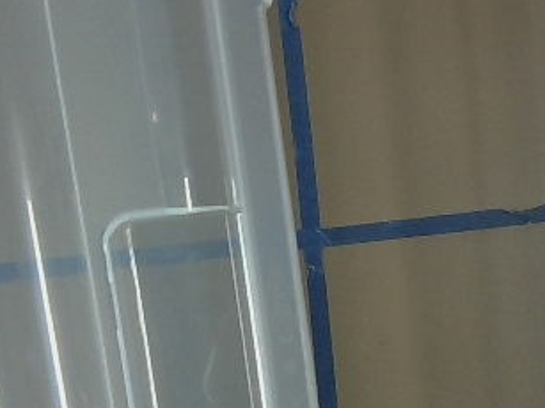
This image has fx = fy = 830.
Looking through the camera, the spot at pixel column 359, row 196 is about 43 centimeters away.
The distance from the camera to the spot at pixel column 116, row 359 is 43 centimeters.
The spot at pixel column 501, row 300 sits 44 centimeters from the camera.
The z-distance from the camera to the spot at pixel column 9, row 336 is 43 centimeters.
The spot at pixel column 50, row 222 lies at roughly 42 centimeters from the camera.
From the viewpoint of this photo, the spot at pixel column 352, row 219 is 43 centimeters away.
